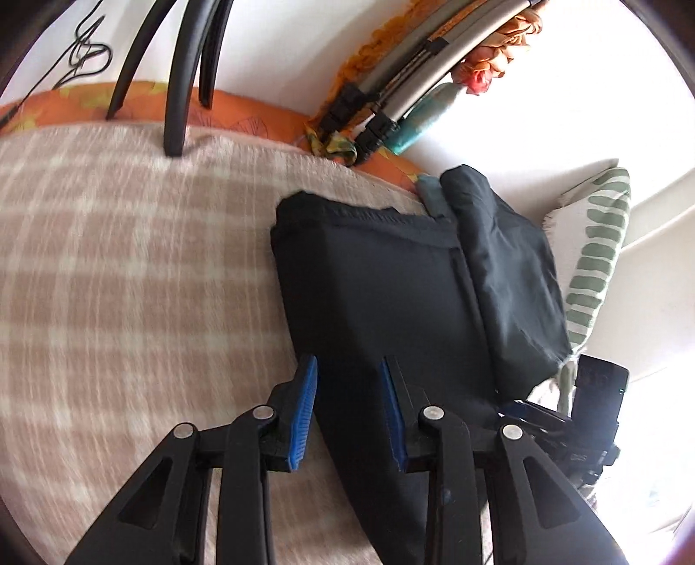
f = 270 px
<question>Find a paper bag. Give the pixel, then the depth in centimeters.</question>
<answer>I can't find the paper bag in this picture.</answer>
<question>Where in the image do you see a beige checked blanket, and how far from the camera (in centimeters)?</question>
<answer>(130, 260), 10.8 cm</answer>
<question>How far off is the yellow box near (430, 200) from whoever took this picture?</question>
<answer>I can't tell, because I don't see any yellow box.</answer>
